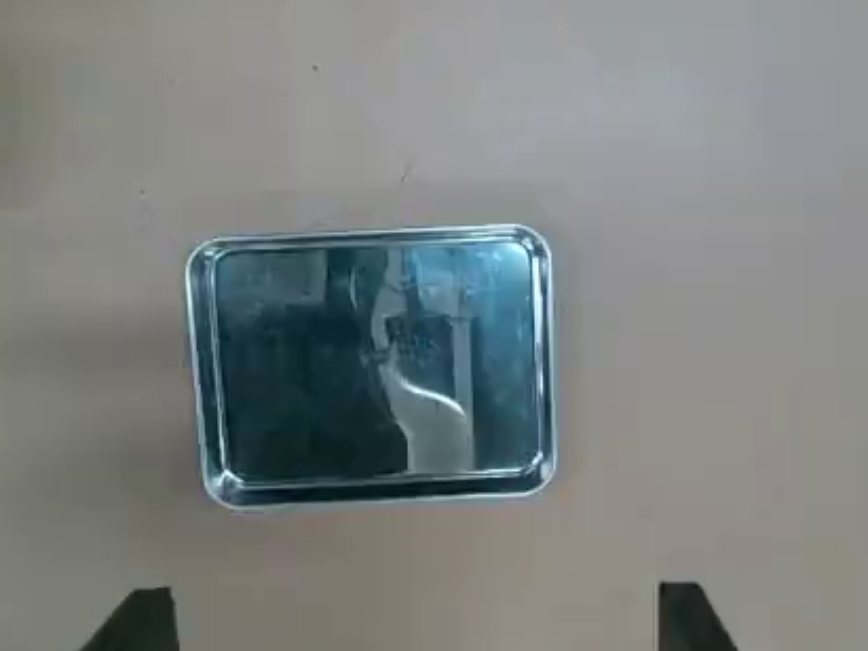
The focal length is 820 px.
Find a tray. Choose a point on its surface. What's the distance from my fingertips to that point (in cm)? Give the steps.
Where the fingertips would meet: pixel (424, 590), depth: about 15.6 cm
Tray: pixel (374, 366), depth: about 61.4 cm
Forward = object depth - fingertip depth = 61.4 - 15.6 = 45.8 cm
Right of the fingertips: about -6.2 cm
Down from the fingertips: about -0.7 cm
Distance = sqrt(forward^2 + right^2 + down^2) = sqrt(45.8^2 + (-6.2)^2 + (-0.7)^2) = 46.2 cm
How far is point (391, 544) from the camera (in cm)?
64.0
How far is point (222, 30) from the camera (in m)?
0.59
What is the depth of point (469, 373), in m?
0.62
